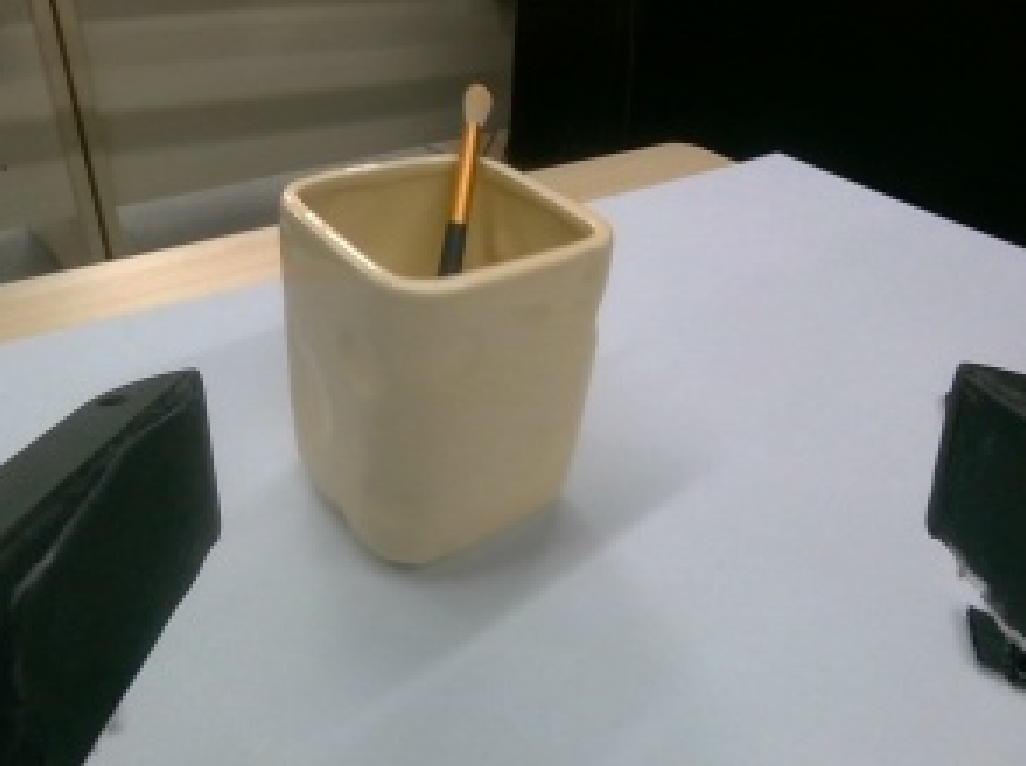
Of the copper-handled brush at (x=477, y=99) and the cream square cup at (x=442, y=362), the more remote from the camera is the copper-handled brush.
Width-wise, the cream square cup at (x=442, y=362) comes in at 0.096 m.
